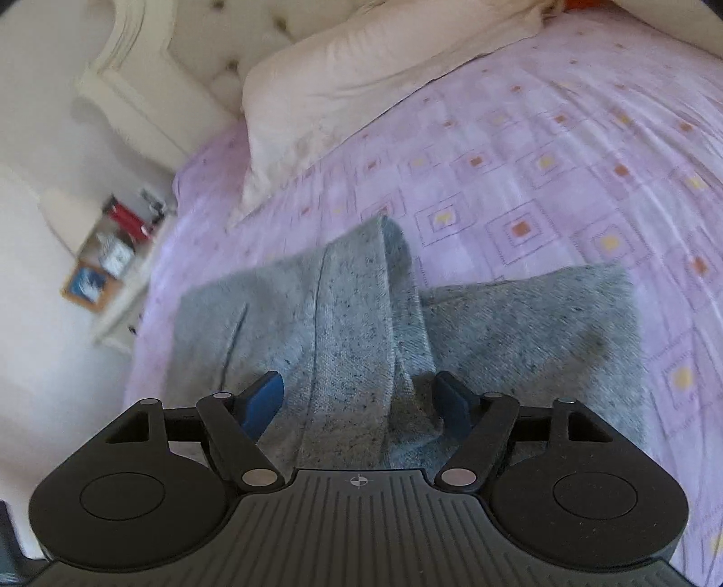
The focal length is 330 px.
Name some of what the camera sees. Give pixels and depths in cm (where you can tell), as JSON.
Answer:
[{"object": "pants", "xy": [353, 316]}, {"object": "tufted headboard", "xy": [149, 90], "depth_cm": 64.0}]

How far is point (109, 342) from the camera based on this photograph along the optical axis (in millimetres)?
888

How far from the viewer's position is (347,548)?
4.0 centimetres

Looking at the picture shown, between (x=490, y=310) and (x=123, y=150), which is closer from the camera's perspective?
(x=490, y=310)

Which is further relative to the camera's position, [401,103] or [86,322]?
[86,322]

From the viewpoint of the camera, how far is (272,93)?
1.326 ft

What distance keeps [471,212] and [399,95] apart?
26.8 cm

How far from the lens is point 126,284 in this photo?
753mm

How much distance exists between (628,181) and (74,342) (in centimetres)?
134.9

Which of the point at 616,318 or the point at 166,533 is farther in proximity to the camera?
the point at 616,318

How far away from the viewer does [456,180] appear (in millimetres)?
240

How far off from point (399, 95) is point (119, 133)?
82.6cm

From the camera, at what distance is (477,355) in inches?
5.73

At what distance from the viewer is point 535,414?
8.1cm

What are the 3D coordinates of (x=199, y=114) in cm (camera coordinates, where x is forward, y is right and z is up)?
(73.2, -42.6, 49.3)

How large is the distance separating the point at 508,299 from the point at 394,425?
7.8 cm

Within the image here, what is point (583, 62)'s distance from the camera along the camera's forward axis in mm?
227

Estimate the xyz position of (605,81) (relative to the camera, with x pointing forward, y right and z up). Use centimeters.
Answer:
(19.8, 22.8, 20.2)
